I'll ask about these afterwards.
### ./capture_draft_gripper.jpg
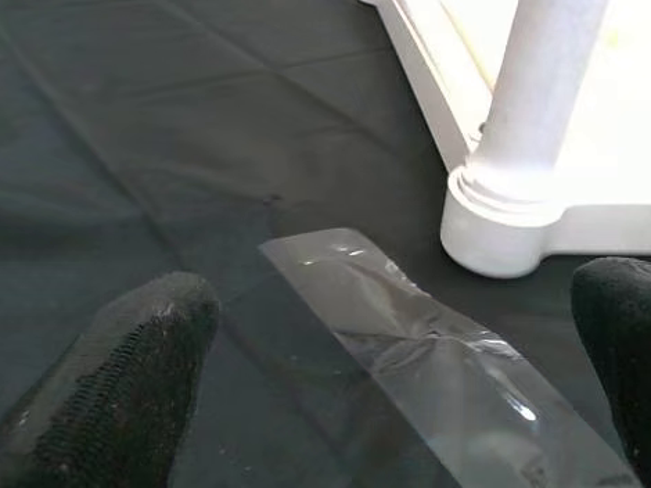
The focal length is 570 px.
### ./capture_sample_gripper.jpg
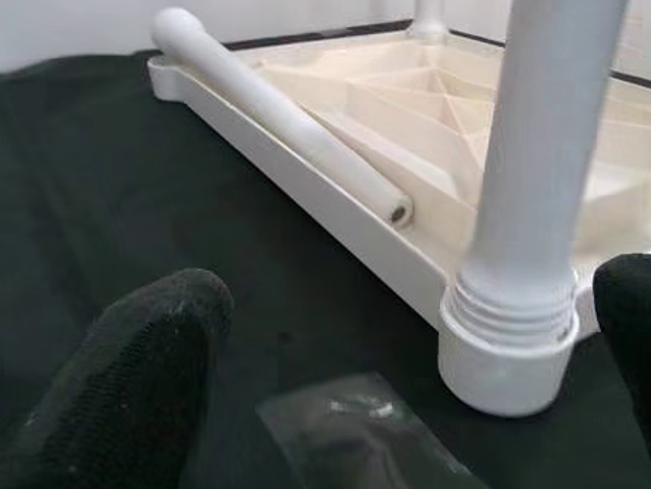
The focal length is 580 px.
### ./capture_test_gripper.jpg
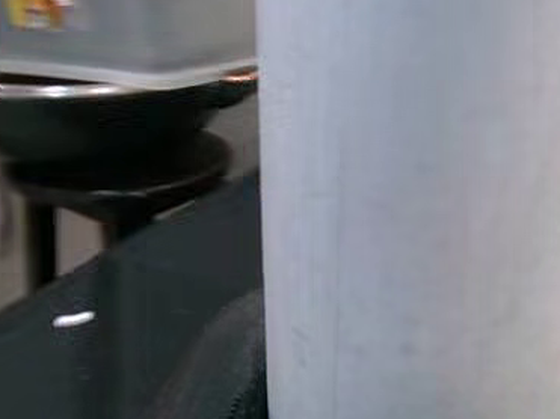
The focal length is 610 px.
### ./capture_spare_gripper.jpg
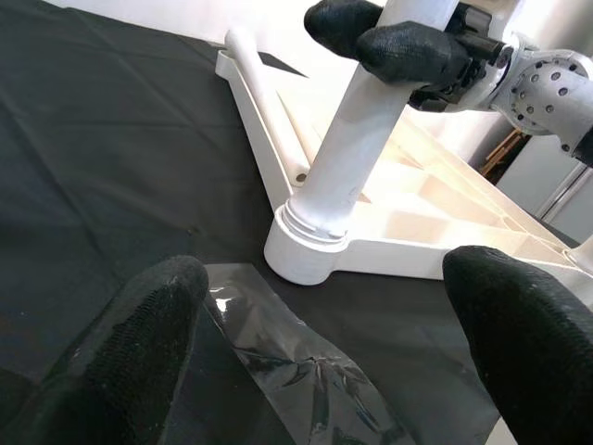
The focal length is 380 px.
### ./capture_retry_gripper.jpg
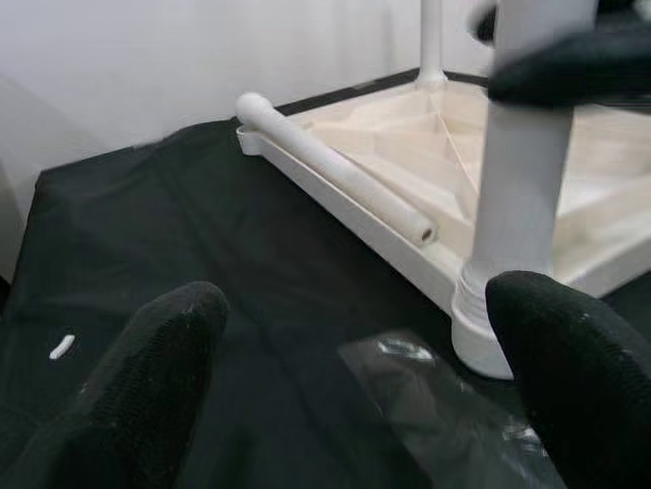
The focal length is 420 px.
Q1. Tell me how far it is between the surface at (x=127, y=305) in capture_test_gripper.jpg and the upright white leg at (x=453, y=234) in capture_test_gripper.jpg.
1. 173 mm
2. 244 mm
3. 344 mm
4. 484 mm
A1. 3.

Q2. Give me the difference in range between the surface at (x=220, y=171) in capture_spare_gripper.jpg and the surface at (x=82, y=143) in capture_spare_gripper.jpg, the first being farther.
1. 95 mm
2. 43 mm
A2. 2.

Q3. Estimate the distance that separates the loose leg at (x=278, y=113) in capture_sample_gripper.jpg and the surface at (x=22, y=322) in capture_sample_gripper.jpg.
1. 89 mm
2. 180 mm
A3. 2.

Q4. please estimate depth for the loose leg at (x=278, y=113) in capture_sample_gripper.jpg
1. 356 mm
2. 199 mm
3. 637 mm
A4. 1.

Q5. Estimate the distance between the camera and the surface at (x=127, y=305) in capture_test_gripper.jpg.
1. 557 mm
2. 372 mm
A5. 2.

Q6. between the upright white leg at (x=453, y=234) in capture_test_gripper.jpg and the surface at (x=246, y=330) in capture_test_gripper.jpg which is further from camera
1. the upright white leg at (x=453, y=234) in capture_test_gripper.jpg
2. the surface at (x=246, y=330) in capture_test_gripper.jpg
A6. 2.

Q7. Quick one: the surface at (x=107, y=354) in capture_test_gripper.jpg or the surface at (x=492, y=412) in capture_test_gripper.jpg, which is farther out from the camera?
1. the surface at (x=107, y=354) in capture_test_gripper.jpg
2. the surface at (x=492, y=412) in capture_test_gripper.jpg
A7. 1.

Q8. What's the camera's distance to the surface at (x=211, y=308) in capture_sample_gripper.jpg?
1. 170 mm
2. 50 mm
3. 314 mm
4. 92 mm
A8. 4.

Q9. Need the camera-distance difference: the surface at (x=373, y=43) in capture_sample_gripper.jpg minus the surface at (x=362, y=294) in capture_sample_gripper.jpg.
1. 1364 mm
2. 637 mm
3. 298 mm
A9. 3.

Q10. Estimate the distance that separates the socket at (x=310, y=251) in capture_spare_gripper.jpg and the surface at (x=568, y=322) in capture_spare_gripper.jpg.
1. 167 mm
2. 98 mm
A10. 1.

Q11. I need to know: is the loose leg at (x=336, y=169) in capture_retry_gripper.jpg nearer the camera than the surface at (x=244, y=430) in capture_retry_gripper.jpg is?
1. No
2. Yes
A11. 1.

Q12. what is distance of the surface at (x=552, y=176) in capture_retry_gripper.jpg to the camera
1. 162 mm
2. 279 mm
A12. 1.

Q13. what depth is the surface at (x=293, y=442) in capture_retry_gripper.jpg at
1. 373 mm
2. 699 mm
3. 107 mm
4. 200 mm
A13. 4.

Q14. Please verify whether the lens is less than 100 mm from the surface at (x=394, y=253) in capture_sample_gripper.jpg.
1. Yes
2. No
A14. 2.

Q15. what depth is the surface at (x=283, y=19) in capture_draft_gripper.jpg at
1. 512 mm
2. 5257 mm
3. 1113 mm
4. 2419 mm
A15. 1.

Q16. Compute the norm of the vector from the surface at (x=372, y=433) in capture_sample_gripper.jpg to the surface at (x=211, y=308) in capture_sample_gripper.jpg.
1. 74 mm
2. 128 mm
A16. 2.

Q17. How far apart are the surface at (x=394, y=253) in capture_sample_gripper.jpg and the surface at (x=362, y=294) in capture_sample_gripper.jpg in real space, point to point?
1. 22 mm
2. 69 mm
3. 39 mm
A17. 3.

